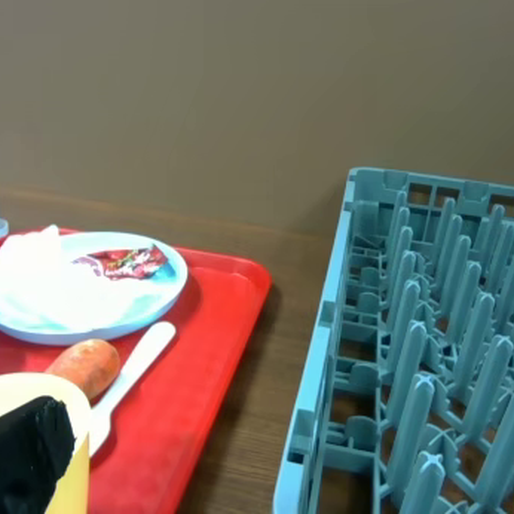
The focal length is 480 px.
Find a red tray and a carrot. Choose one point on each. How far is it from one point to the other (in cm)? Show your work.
Red tray: pixel (144, 461), depth ≈ 29.8 cm
Carrot: pixel (85, 364), depth ≈ 32.0 cm
Gap across the image ≈ 7.2 cm
Depth gap = 32.0 - 29.8 = 2.2 cm
Total distance = sqrt(gap across the image^2 + depth gap^2) = sqrt(7.2^2 + 2.2^2) = 7.5 cm
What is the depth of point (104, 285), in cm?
45.7
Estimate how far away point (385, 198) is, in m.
0.588
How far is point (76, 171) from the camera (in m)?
0.662
